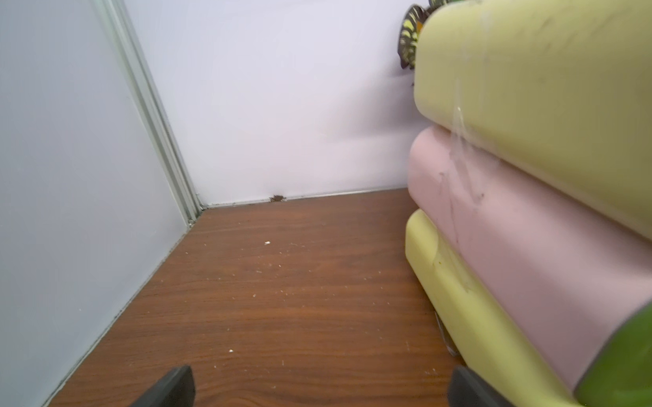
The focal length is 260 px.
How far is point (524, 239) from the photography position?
0.13 meters

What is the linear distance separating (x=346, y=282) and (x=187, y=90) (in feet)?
1.42

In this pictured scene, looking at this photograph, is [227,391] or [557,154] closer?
[557,154]

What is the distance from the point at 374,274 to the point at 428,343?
0.10m

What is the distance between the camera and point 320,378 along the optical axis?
8.61 inches

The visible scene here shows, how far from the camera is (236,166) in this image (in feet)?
1.80

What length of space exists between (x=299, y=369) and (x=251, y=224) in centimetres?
28.3

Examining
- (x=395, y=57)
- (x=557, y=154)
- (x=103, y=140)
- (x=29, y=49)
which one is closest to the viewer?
(x=557, y=154)

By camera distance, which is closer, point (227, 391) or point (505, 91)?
point (505, 91)

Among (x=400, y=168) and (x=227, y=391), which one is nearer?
(x=227, y=391)

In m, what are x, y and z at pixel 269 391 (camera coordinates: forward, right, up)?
(0.212, -0.048, -0.149)

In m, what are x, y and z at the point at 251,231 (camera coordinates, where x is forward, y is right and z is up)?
(0.449, -0.129, -0.047)

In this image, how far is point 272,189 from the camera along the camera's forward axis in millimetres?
569

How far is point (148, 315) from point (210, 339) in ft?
0.34

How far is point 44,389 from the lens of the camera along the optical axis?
26.4 cm

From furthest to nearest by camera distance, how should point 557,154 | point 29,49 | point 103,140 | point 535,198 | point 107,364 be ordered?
point 103,140, point 29,49, point 107,364, point 535,198, point 557,154

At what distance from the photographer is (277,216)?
482 millimetres

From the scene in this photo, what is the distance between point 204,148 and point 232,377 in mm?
427

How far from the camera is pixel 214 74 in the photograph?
18.81 inches

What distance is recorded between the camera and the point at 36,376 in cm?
26.0

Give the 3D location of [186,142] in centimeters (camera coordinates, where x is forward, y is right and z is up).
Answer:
(52.9, -28.0, 11.2)

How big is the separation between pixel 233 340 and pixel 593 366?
0.26 metres

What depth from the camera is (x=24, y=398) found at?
0.25 meters
